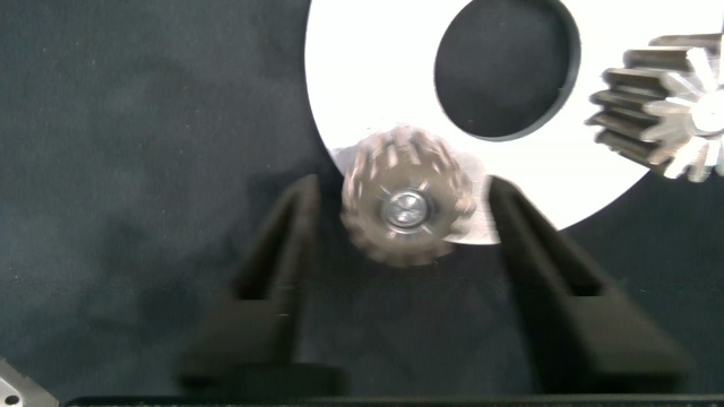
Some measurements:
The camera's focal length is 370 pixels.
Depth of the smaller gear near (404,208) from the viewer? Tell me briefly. Looks like 4.2 inches.
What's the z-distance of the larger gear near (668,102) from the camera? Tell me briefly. The larger gear near (668,102) sits about 4.2 inches away.
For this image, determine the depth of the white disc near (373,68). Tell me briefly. Somewhere near 5.0 inches.
